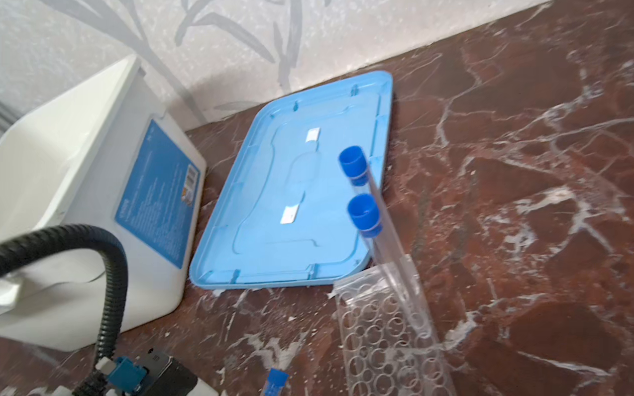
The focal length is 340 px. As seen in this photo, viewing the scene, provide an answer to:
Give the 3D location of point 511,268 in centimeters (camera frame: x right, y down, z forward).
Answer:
(17.2, 5.8, 27.2)

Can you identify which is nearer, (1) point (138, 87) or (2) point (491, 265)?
(2) point (491, 265)

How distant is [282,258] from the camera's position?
1.311ft

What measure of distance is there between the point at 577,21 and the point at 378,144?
0.981 feet

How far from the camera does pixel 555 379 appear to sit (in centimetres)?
20.9

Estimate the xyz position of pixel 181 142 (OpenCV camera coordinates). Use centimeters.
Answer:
(-20.3, -7.6, 56.7)

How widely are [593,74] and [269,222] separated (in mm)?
417

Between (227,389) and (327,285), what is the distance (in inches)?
5.41

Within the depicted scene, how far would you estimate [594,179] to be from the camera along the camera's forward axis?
28.5 cm

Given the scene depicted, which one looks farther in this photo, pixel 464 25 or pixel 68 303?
pixel 464 25

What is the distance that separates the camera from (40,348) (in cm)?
51.9

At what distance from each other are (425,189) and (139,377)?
303 mm

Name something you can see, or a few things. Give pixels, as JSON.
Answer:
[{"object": "clear holed rack", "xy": [395, 357]}]

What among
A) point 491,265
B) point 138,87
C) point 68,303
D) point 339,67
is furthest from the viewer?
point 339,67

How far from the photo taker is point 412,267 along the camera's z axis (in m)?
0.315

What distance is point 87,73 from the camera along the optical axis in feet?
2.458

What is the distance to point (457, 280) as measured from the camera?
0.289 metres

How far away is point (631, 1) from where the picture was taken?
1.316ft
